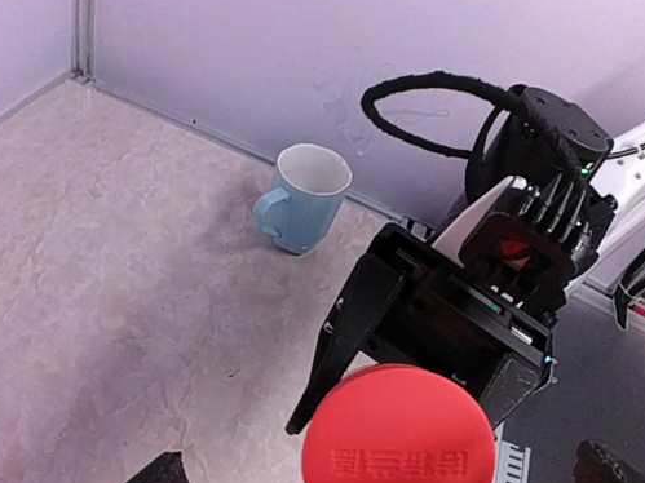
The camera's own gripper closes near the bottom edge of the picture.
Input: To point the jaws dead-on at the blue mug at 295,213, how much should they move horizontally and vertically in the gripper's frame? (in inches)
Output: left: 3.3, down: 3.3
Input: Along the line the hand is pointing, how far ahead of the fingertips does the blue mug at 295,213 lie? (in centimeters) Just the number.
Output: 38.5
